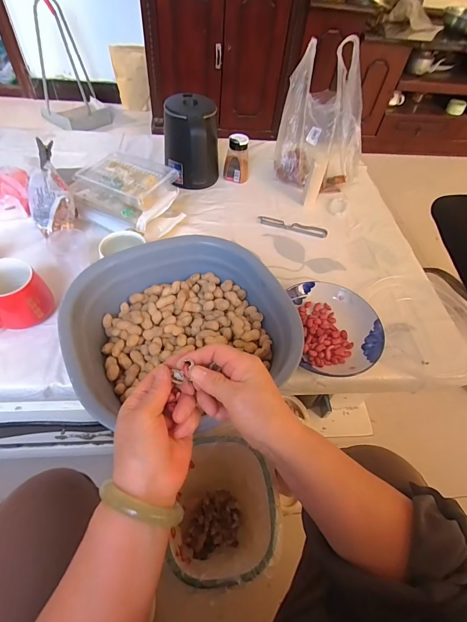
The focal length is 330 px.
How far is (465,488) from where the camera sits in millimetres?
1077

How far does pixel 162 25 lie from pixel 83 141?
40.11 inches

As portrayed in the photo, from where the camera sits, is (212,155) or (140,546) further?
(212,155)

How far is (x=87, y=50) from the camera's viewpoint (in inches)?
74.07

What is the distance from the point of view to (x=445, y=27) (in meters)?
1.719

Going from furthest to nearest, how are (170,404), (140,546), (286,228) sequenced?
(286,228)
(170,404)
(140,546)

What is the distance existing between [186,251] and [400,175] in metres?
1.619

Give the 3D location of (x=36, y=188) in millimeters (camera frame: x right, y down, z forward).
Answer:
(-378, -236, 627)

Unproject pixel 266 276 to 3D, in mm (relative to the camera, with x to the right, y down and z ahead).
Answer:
(51, -54, 511)

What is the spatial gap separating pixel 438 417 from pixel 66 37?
7.937 ft

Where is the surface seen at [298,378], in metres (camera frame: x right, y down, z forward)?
(0.105, 0.109, 0.524)

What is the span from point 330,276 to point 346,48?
1.871ft

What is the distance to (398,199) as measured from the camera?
5.678ft

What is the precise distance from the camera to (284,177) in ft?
2.774

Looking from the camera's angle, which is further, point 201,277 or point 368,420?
point 368,420

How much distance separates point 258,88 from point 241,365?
1831 millimetres

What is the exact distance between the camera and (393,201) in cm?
175.9

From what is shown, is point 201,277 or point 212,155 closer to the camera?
point 201,277

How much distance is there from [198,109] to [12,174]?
41.7cm

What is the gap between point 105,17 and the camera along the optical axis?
1753mm

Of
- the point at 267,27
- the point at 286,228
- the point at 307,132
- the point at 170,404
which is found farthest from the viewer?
the point at 267,27

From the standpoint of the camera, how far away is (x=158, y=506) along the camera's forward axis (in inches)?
10.53

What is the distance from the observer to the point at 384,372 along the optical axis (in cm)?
54.1
